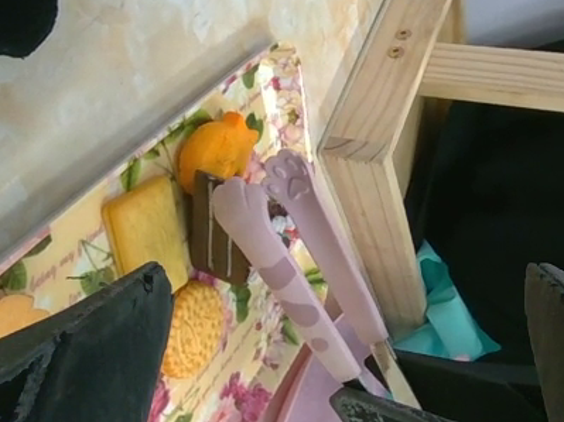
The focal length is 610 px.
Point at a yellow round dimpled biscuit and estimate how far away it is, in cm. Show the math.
Pixel: (197, 322)
Opposite edges: (186, 377), (204, 285)
Apparent span = sqrt((204 - 186)^2 + (377 - 285)^2) = 94 px
True span: about 4.6 cm
Depth = focal length * true span / apparent span = 610 * 4.6 / 94 = 29.9 cm
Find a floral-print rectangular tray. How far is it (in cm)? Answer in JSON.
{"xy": [205, 414], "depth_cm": 34.6}
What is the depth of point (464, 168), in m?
0.692
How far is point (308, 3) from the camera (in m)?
0.396
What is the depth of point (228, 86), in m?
0.319
